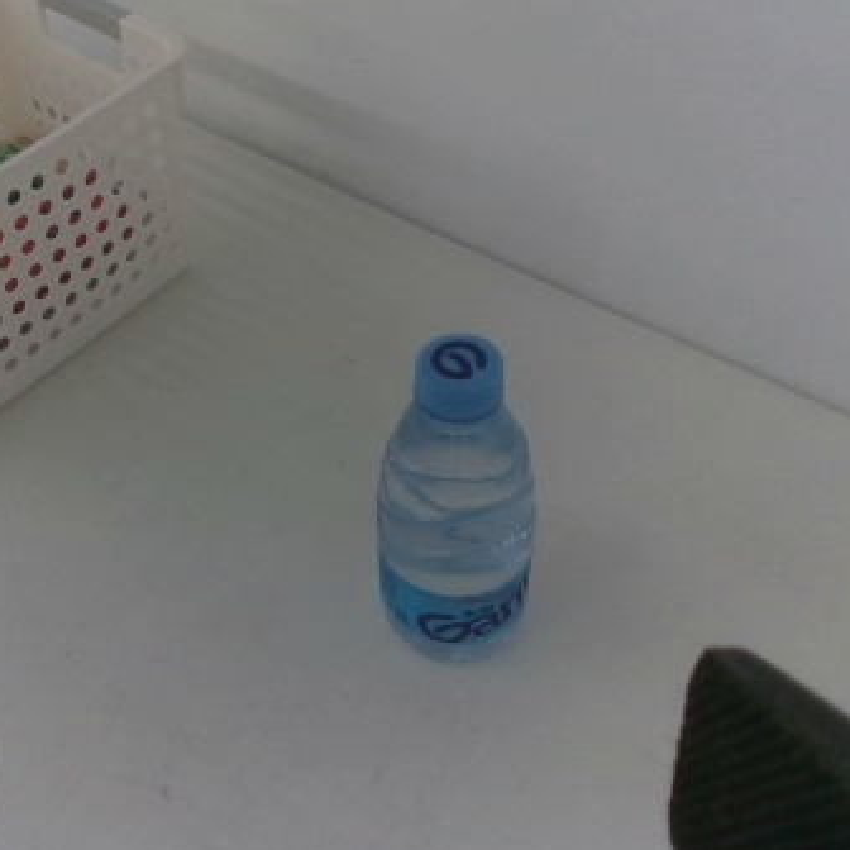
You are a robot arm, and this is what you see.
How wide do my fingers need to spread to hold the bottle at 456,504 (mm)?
Just about 61 mm.

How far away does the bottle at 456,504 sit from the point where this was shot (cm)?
43.7 cm or so.

